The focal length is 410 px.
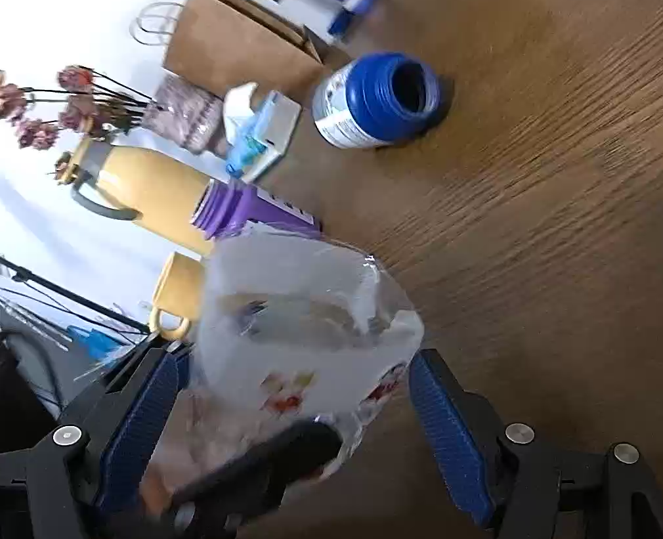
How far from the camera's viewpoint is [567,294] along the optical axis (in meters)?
0.130

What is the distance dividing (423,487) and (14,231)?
1856 millimetres

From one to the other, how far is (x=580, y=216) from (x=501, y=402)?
76 millimetres

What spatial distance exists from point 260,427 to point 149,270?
5.030 feet

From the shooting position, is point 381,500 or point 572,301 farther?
point 381,500

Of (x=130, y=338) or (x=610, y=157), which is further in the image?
(x=130, y=338)

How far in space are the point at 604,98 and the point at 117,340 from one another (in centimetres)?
259.2

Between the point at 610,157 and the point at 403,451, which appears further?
the point at 403,451

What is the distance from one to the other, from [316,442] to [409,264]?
136mm

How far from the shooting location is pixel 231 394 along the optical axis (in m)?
0.114

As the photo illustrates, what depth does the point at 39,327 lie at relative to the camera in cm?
227.1

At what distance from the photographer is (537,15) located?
0.190 m

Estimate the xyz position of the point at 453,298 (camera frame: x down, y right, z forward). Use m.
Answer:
(0.014, 0.057, 0.182)

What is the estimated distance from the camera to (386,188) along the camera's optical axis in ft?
0.902

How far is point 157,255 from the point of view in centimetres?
138.5

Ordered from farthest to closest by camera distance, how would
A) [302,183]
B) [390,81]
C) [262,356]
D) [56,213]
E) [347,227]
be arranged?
[56,213], [302,183], [347,227], [390,81], [262,356]

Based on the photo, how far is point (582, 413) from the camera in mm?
107

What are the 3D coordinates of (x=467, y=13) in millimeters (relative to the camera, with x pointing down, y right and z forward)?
(-202, 115, 264)

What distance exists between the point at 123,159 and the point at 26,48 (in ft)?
1.572

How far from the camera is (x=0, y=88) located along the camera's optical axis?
1.454 feet

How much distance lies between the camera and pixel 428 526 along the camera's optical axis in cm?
13.4

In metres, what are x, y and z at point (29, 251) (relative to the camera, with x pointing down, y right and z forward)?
(-0.062, -1.370, 1.466)

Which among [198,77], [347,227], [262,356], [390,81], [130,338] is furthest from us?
[130,338]
